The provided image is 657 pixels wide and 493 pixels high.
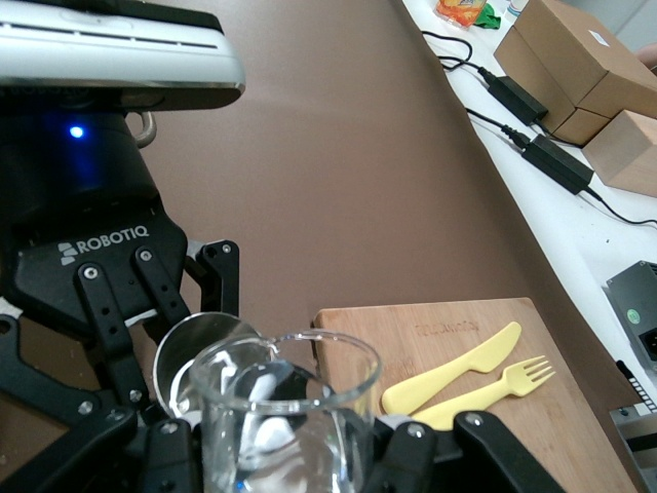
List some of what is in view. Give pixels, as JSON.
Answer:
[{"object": "steel cup", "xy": [195, 349]}, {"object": "clear glass beaker", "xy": [282, 431]}]

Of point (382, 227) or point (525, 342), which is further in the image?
point (382, 227)

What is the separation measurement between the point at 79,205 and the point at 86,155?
19 mm

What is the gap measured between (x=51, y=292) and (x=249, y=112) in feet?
1.199

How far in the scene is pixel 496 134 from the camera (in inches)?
25.79

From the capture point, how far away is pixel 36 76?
4.50 inches

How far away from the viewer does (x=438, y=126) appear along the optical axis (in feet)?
1.952

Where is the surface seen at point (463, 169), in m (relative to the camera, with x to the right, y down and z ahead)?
(0.182, -0.108, 0.546)

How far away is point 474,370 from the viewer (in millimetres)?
331

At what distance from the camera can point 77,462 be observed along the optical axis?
0.090 metres

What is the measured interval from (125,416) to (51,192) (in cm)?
8.8

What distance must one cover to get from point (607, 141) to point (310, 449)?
0.802 m

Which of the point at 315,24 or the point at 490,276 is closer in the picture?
the point at 490,276

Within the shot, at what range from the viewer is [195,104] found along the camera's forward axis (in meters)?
0.158

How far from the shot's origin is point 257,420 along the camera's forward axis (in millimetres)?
102

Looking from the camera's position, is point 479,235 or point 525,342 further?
point 479,235

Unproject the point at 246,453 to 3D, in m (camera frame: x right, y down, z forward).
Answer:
(-0.022, 0.053, 0.102)

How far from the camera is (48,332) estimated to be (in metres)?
0.259
